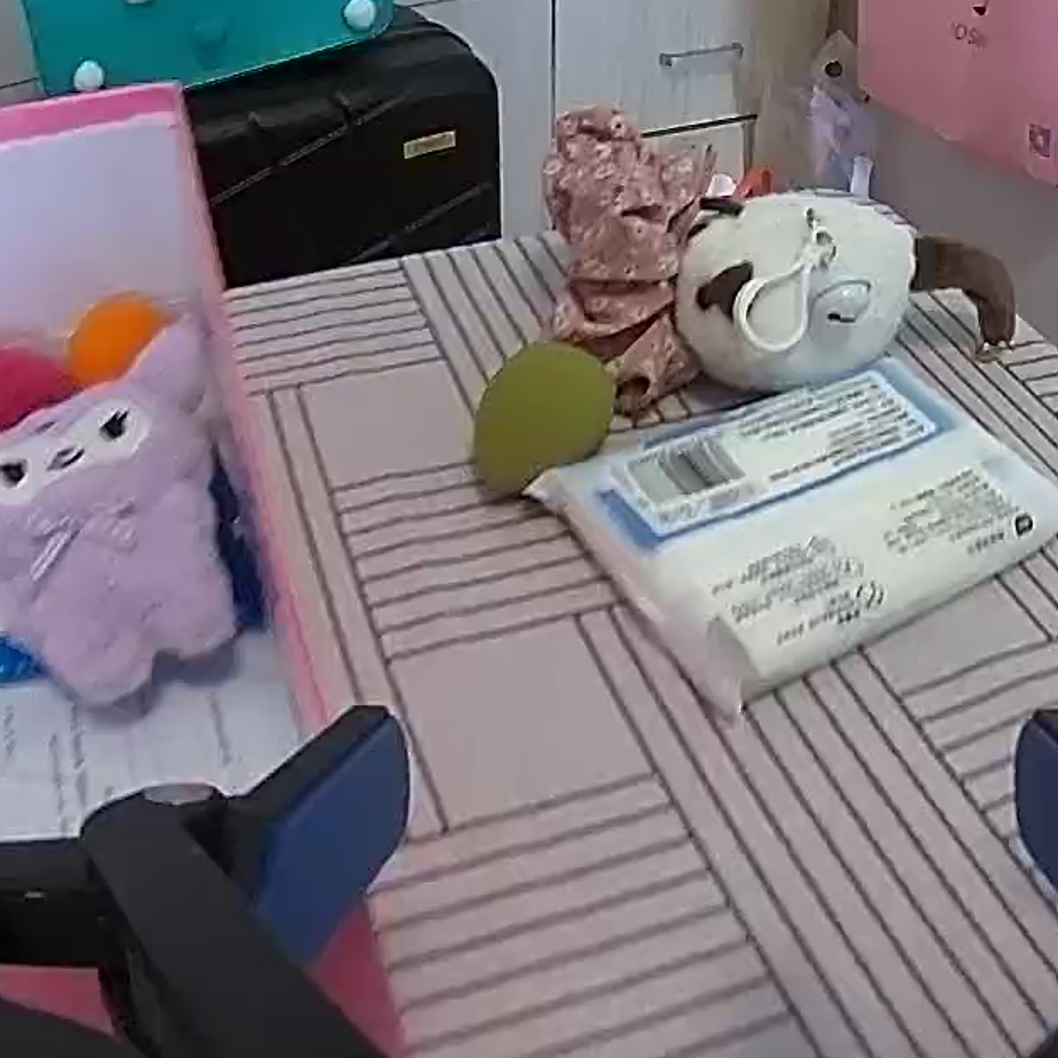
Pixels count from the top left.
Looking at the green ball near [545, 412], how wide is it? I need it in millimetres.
50 millimetres
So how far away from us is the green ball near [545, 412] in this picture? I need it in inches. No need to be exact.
15 inches
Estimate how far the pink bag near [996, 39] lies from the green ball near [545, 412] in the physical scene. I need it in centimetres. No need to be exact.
79 centimetres
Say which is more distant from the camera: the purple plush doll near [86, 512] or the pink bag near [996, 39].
the pink bag
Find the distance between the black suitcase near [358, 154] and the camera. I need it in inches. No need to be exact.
38 inches
